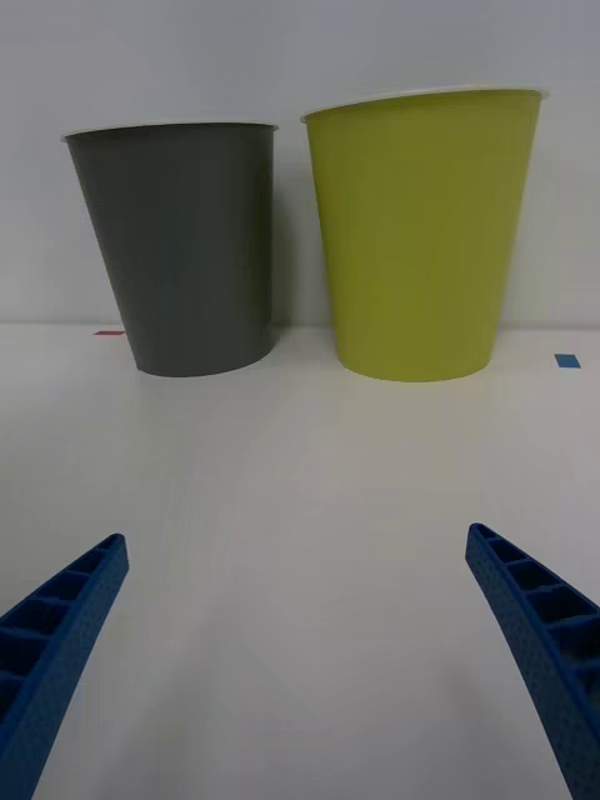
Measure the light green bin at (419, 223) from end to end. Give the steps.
Actual size ≈ 23.2 cm
Endpoints: (422, 93), (449, 378)
Size in the image = √((449 − 422)² + (378 − 93)²) = 286 px
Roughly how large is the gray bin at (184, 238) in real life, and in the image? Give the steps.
Actual size ≈ 23.0 cm
Endpoints: (169, 124), (169, 375)
Size in the image = 375 − 124 = 251 px
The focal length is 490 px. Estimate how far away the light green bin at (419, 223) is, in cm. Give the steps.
Depth = focal length × actual size ÷ size in the image = 490 × 23.2 ÷ 286 = 39.7 cm
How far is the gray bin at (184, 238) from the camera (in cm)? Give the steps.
Depth = focal length × actual size ÷ size in the image = 490 × 23.0 ÷ 251 = 44.9 cm
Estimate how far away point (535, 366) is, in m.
0.47
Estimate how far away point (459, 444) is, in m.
0.35
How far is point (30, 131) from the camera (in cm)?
60.7
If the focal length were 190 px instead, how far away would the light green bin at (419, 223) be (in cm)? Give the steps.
Depth = focal length × actual size ÷ size in the image = 190 × 23.2 ÷ 286 = 15.4 cm
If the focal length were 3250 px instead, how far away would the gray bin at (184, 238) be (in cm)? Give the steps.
Depth = focal length × actual size ÷ size in the image = 3250 × 23.0 ÷ 251 = 297.8 cm
